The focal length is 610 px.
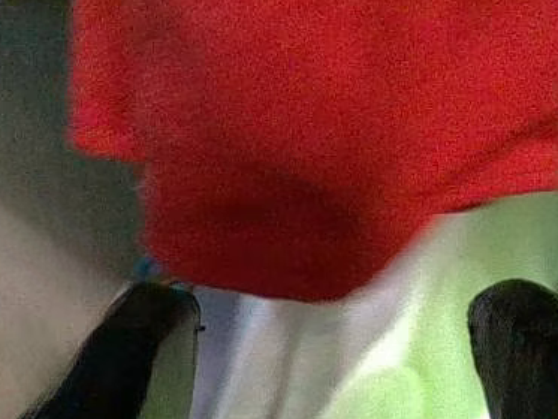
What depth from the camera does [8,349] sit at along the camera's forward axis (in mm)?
570

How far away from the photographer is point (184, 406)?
97mm

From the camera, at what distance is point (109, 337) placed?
0.077 m

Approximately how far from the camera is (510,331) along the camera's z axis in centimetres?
8.6

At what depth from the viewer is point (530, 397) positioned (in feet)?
0.264

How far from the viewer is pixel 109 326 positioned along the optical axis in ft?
0.261

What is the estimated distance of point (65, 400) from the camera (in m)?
0.067

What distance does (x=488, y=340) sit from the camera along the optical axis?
3.75 inches

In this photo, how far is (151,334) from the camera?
3.03 inches
